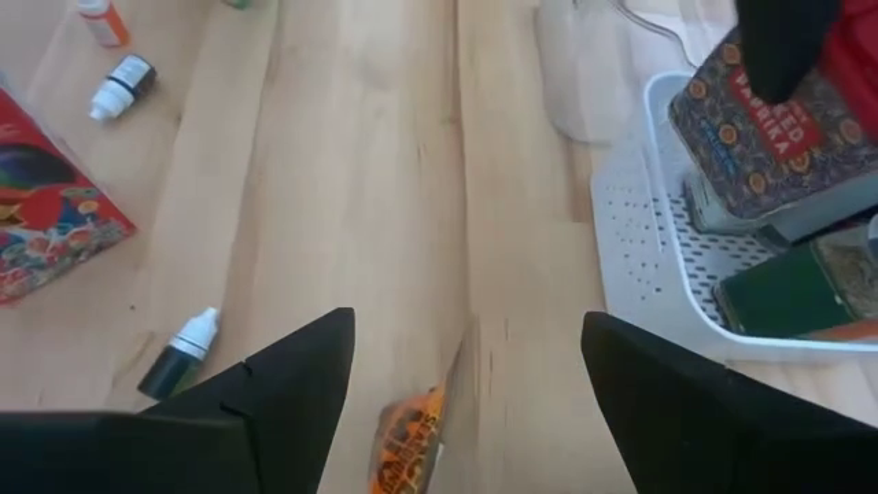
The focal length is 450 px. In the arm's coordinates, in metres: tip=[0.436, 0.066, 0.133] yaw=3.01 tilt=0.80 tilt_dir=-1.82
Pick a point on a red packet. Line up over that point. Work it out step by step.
Red packet: at (62, 221)
Going straight down, the gripper lands at: (422, 394)
Gap right in the image ~ -0.181 m
Gap up in the image ~ 0.071 m
Image right, in the arm's axes = (cos(yaw), sin(yaw)) = (cos(3.01), sin(3.01)) = (-0.991, 0.131)
Image up, in the arm's axes = (-sin(yaw), cos(yaw)) = (-0.131, -0.991)
Move = gap right * image right + gap up * image up = -0.181 * (-0.991, 0.131) + 0.071 * (-0.131, -0.991) = (0.170, -0.094) m
New position = tip + move = (0.436, 0.066) + (0.170, -0.094) = (0.606, -0.028) m
Distance to move = sqrt(0.170**2 + (-0.094)**2) = 0.194 m
Lined up before the move (within 0.02 m)? 0.194 >= 0.02, so no
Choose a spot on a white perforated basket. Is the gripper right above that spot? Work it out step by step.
White perforated basket: at (666, 261)
Going straight down, the gripper lands at: (422, 394)
Gap right in the image ~ 0.104 m
Gap up in the image ~ 0.052 m
Image right, in the arm's axes = (cos(yaw), sin(yaw)) = (cos(3.01), sin(3.01)) = (-0.991, 0.131)
Image up, in the arm's axes = (-sin(yaw), cos(yaw)) = (-0.131, -0.991)
Move = gap right * image right + gap up * image up = 0.104 * (-0.991, 0.131) + 0.052 * (-0.131, -0.991) = (-0.110, -0.038) m
New position = tip + move = (0.436, 0.066) + (-0.110, -0.038) = (0.326, 0.028) m
Distance to move = sqrt((-0.110)**2 + (-0.038)**2) = 0.116 m
Lined up (within 0.02 m)? 0.116 >= 0.02, so no
